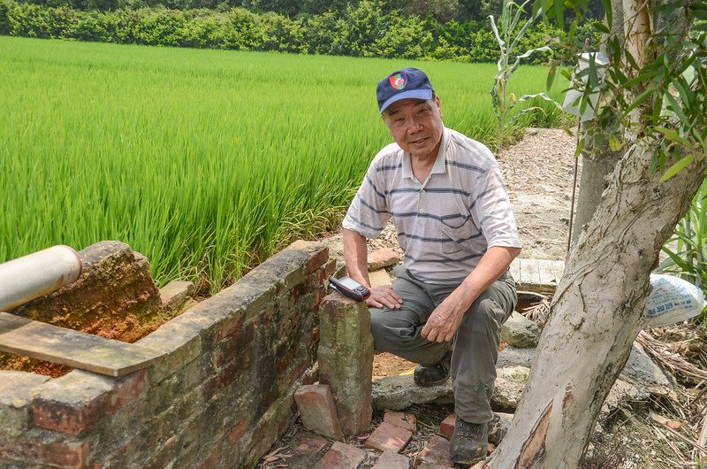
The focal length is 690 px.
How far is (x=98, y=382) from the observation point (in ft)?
4.77

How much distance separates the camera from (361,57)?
77.6 ft

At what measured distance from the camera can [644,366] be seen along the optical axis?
108 inches

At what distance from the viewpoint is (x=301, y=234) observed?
3.72 m

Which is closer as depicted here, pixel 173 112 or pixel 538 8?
pixel 538 8

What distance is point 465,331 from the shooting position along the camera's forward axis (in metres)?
2.23

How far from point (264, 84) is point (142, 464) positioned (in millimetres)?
8323

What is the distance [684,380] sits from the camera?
286 cm

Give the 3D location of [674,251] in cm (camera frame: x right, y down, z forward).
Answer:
(173, 9, 372)

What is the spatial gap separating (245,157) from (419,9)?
81.8 feet

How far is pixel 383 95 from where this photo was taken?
2322 millimetres

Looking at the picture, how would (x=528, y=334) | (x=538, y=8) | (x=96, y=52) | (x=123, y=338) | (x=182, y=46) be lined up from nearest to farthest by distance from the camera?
(x=538, y=8) < (x=123, y=338) < (x=528, y=334) < (x=96, y=52) < (x=182, y=46)

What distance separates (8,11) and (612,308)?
25.9m

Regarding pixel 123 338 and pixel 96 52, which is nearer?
pixel 123 338

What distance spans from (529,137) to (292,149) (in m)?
5.75

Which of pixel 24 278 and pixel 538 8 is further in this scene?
pixel 24 278

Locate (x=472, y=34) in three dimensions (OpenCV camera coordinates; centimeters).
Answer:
(417, -700, 2417)

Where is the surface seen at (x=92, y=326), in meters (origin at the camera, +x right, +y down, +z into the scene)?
(-0.72, 0.25, 1.90)

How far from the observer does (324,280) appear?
2.67m

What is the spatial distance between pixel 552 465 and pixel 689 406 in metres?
1.06

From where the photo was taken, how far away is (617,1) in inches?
96.4

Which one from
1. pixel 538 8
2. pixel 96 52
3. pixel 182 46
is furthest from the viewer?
pixel 182 46

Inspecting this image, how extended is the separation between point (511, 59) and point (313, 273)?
23.2 meters
